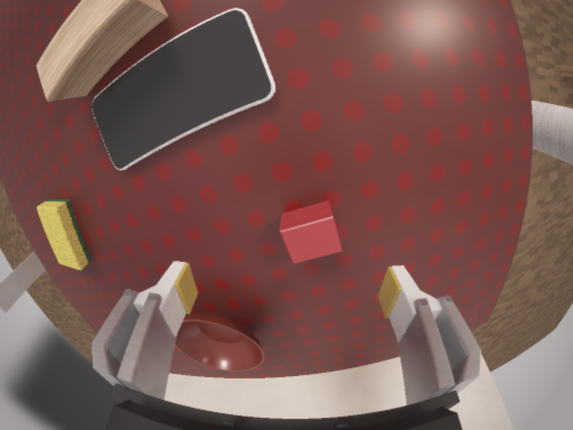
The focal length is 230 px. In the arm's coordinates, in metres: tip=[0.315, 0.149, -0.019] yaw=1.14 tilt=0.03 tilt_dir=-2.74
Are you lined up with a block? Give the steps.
Block: at (310, 232)
Going straight down, the gripper lands at: (290, 236)
Error right in the image ≈ 0.014 m
Error up in the image ≈ 0.004 m
Image right, in the arm's axes = (cos(yaw), sin(yaw)) = (cos(1.14), sin(1.14)) = (0.418, 0.909)
Image up, in the arm's axes = (-sin(yaw), cos(yaw)) = (-0.909, 0.418)
Move = error right × image right + error up × image up = 0.014 × (0.418, 0.909) + 0.004 × (-0.909, 0.418) = (0.002, 0.014) m
Target = tip + move = (0.315, 0.149) + (0.002, 0.014) = (0.317, 0.163) m
Distance to move = √(0.002² + 0.014²) = 0.014 m
Lined up (within 0.02 m)? 0.014 < 0.02, so yes
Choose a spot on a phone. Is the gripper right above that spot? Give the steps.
Phone: at (184, 87)
Going straight down, the gripper lands at: (290, 236)
Error right in the image ≈ -0.077 m
Error up in the image ≈ 0.106 m
Image right, in the arm's axes = (cos(yaw), sin(yaw)) = (cos(1.14), sin(1.14)) = (0.418, 0.909)
Image up, in the arm's axes = (-sin(yaw), cos(yaw)) = (-0.909, 0.418)
Move = error right × image right + error up × image up = -0.077 × (0.418, 0.909) + 0.106 × (-0.909, 0.418) = (-0.129, -0.026) m
Target = tip + move = (0.315, 0.149) + (-0.129, -0.026) = (0.186, 0.123) m
Distance to move = √((-0.129)² + (-0.026)²) = 0.132 m
Lined up (within 0.02 m)? 0.132 ≥ 0.02, so no
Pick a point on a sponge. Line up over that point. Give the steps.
Sponge: at (64, 233)
Going straight down, the gripper lands at: (290, 236)
Error right in the image ≈ -0.262 m
Error up in the image ≈ -0.016 m
Image right, in the arm's axes = (cos(yaw), sin(yaw)) = (cos(1.14), sin(1.14)) = (0.418, 0.909)
Image up, in the arm's axes = (-sin(yaw), cos(yaw)) = (-0.909, 0.418)
Move = error right × image right + error up × image up = -0.262 × (0.418, 0.909) + (-0.016) × (-0.909, 0.418) = (-0.095, -0.245) m
Target = tip + move = (0.315, 0.149) + (-0.095, -0.245) = (0.220, -0.096) m
Distance to move = √((-0.095)² + (-0.245)²) = 0.263 m
Lined up to begin with (within 0.02 m)? 0.263 ≥ 0.02, so no
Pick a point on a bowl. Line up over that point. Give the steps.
Bowl: at (219, 343)
Going straight down, the gripper lands at: (290, 236)
Error right in the image ≈ -0.093 m
Error up in the image ≈ -0.191 m
Image right, in the arm's axes = (cos(yaw), sin(yaw)) = (cos(1.14), sin(1.14)) = (0.418, 0.909)
Image up, in the arm's axes = (-sin(yaw), cos(yaw)) = (-0.909, 0.418)
Move = error right × image right + error up × image up = -0.093 × (0.418, 0.909) + (-0.191) × (-0.909, 0.418) = (0.135, -0.164) m
Target = tip + move = (0.315, 0.149) + (0.135, -0.164) = (0.450, -0.015) m
Distance to move = √(0.135² + (-0.164)²) = 0.212 m
Lined up to begin with (within 0.02 m)? 0.212 ≥ 0.02, so no
